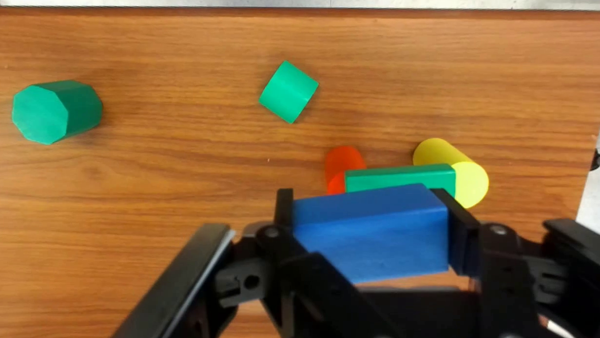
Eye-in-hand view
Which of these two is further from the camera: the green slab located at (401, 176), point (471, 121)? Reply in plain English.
It's point (471, 121).
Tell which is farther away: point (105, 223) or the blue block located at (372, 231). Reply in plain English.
It's point (105, 223).
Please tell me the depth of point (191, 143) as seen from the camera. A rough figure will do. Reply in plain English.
About 0.29 m from the camera.
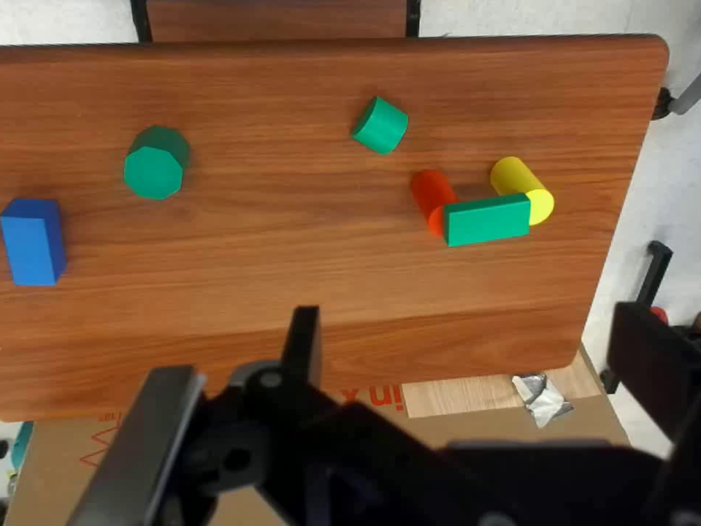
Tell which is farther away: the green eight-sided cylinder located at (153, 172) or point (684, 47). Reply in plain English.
It's point (684, 47).
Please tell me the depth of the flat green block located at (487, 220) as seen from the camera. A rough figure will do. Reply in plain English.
About 0.38 m from the camera.
